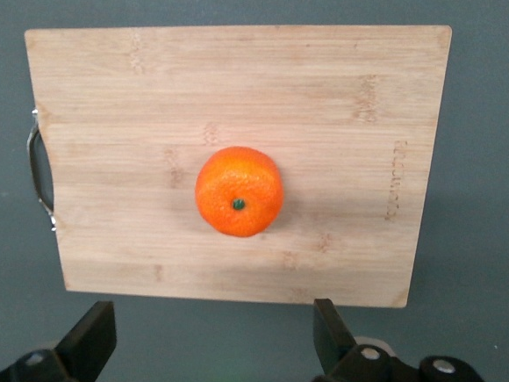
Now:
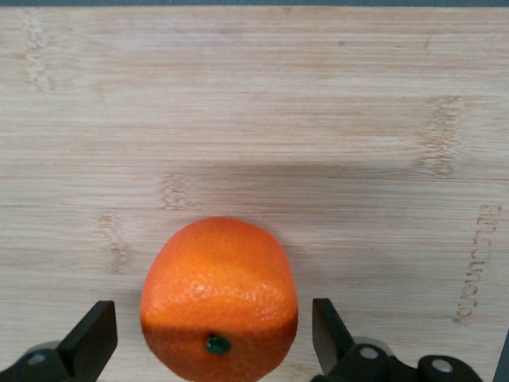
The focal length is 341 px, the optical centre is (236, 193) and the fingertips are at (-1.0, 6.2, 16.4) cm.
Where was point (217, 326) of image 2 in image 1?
[239, 193]
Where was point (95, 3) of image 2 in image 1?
[168, 24]
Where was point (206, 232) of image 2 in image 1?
[231, 150]
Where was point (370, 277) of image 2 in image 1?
[331, 188]
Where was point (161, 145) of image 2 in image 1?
[205, 105]
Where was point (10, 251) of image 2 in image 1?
[109, 174]
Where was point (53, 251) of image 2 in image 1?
[135, 174]
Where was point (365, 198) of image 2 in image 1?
[325, 137]
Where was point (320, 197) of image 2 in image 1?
[298, 136]
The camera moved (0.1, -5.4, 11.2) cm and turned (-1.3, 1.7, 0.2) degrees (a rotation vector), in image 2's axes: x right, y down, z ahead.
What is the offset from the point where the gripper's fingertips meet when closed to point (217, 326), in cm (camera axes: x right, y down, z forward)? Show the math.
In image 1: (239, 193)
Lens distortion: small
With the camera's turn undone = (239, 193) rotated by (1.3, -1.7, -0.2) degrees = (229, 185)
Parallax in y = 185 - 326 = -141 px
Pixels from centre = 185 - 193 = -8 px
Depth = (focal length * move down - pixels from centre * move ahead) / parallax = (341 * (-5.4) - (-8) * 11.2) / (-141) = (-1841.4 - (-89.6)) / (-141) = -1751.8 / (-141) = 12.4 cm
Right of the camera = (x - centre x) * depth / focal length = (217 - 236) * 12.4 / 341 = -0.7 cm
Down from the camera = (y - centre y) * depth / focal length = (326 - 193) * 12.4 / 341 = 4.8 cm
From the fingertips = (right, down, depth) - fingertips = (-0.7, 4.8, 12.4) - (-1.0, 6.2, 16.4) = (0.3, -1.4, -4.0) cm
Between the fingers? maybe
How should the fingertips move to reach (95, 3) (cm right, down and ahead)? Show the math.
In image 1: (168, 24)
Lens distortion: small
With the camera's turn undone = (168, 24) rotated by (1.3, -1.7, -0.2) degrees = (156, 13)
Parallax in x = 156 - 95 = 61 px
Pixels from centre = 156 - 236 = -80 px
Depth = (focal length * move right - pixels from centre * move ahead) / parallax = (341 * 0.1 - (-80) * 11.2) / 61 = (34.1 - (-896)) / 61 = 930.1 / 61 = 15.2 cm
Right of the camera ≈ -6.4 cm
Down from the camera ≈ -8.6 cm
From the fingertips = (right, down, depth) - fingertips = (-6.4, -8.6, 15.2) - (-1.0, 6.2, 16.4) = (-5.4, -14.8, -1.2) cm
Between the fingers? no
